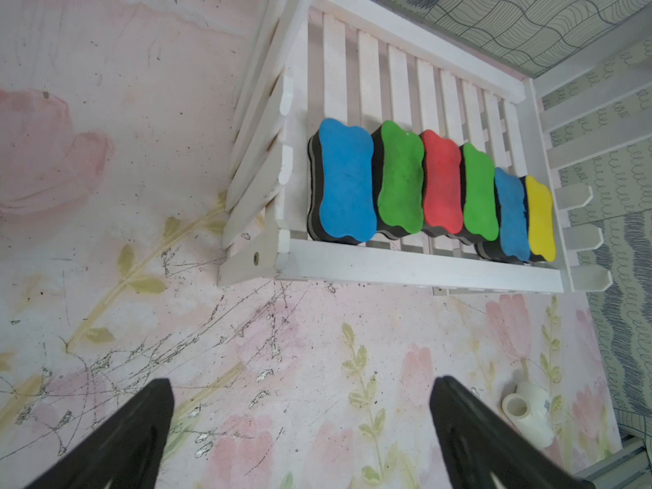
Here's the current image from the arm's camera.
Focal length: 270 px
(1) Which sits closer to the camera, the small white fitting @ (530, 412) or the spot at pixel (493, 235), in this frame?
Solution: The spot at pixel (493, 235)
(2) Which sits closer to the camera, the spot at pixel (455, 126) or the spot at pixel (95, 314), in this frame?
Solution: The spot at pixel (95, 314)
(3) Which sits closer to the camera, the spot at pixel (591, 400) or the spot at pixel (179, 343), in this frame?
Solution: The spot at pixel (179, 343)
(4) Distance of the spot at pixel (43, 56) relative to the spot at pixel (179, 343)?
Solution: ~26.8 centimeters
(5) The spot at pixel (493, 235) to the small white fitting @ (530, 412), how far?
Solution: ~30.0 centimeters
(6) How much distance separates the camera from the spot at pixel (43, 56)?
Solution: ~21.8 centimeters
